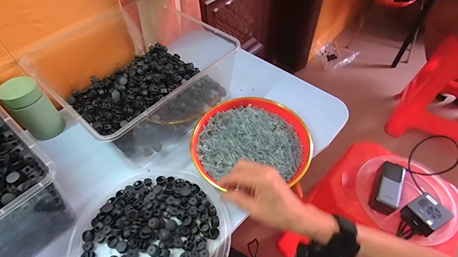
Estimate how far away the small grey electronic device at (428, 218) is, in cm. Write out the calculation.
Opposite edges: (397, 235), (441, 203)
True size ≈ 13.0 cm
Size in pixels = √((441 - 397)² + (235 - 203)²) = 54 px
Focal length ≈ 270 px
Depth = focal length × true size / size in pixels = 270 × 13.0 / 54 = 65.0 cm
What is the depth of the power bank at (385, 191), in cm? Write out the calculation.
Opposite edges: (393, 163), (381, 213)
True size ≈ 13.5 cm
Size in pixels = √((393 - 381)² + (213 - 163)²) = 51 px
Depth = focal length × true size / size in pixels = 270 × 13.5 / 51 = 71.5 cm
